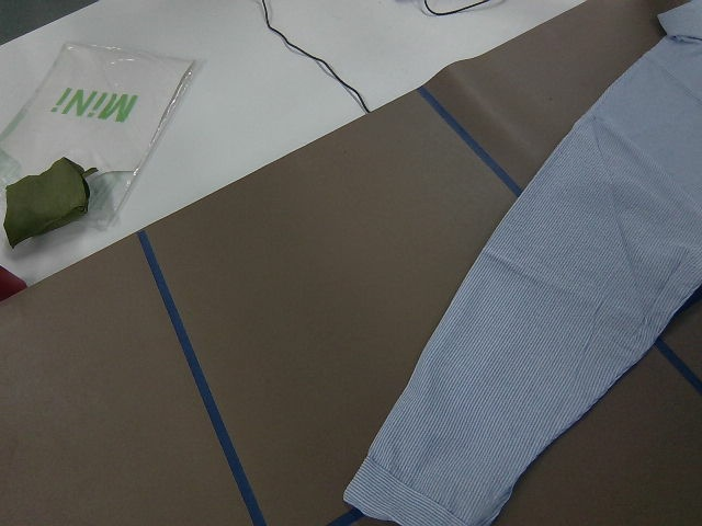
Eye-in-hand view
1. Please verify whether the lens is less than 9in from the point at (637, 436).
no
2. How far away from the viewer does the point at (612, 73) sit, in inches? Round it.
about 25in
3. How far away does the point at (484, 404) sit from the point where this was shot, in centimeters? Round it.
about 47cm
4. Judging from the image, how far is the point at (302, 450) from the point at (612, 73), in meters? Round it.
about 0.58m
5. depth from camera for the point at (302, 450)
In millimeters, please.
about 475mm
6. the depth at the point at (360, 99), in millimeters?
about 822mm
